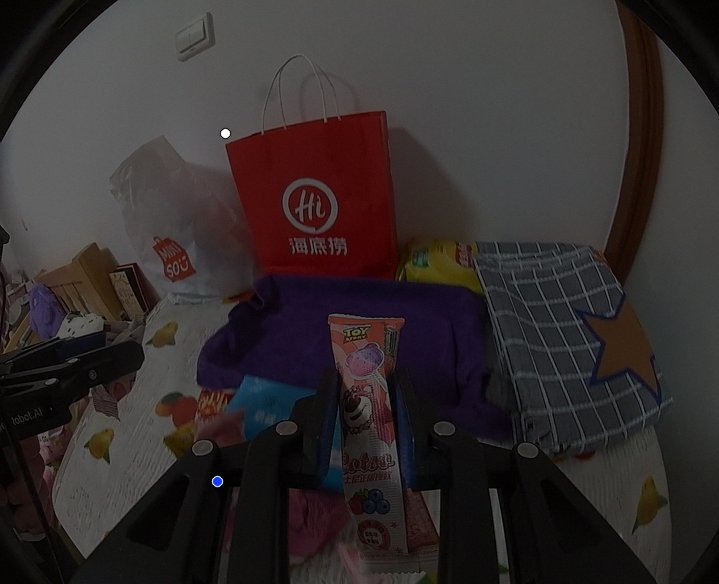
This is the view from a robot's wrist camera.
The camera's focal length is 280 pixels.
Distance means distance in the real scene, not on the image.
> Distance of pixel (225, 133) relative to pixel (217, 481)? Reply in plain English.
Just about 538 millimetres.
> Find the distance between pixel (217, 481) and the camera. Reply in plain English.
Roughly 56 millimetres from the viewpoint.
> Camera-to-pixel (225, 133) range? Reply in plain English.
It's about 389 millimetres away.
